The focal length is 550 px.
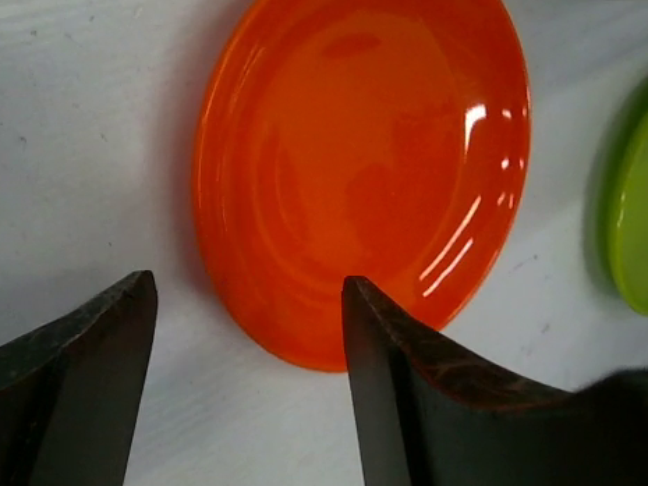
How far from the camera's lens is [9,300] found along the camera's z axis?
14.3 cm

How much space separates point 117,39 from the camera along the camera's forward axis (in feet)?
0.47

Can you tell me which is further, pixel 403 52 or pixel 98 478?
pixel 403 52

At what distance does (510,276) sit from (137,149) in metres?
0.20

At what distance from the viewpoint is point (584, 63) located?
27.4 centimetres

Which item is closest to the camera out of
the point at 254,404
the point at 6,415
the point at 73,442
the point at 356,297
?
the point at 6,415

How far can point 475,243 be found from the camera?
23.8 cm

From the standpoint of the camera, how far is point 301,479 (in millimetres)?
230

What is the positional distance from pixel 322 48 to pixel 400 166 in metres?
0.06

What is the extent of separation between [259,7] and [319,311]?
10.5cm

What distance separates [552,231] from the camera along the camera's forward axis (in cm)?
29.5

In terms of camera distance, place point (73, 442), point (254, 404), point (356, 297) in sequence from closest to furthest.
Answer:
1. point (73, 442)
2. point (356, 297)
3. point (254, 404)

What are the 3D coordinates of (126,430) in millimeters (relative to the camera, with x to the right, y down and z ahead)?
(-44, 42, 119)

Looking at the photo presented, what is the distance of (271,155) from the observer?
6.91 inches

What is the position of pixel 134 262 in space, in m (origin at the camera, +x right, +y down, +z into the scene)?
(-0.058, 0.006, 0.162)

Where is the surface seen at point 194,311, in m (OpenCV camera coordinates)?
(-0.043, 0.023, 0.179)

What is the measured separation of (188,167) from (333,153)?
53 mm

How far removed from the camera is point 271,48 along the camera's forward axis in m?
0.16

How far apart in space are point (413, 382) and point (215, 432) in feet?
0.45

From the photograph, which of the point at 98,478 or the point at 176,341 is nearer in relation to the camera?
the point at 98,478

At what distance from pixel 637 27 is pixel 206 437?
290 mm

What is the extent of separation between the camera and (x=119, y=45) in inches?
5.65

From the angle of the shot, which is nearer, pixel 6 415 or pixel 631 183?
pixel 6 415
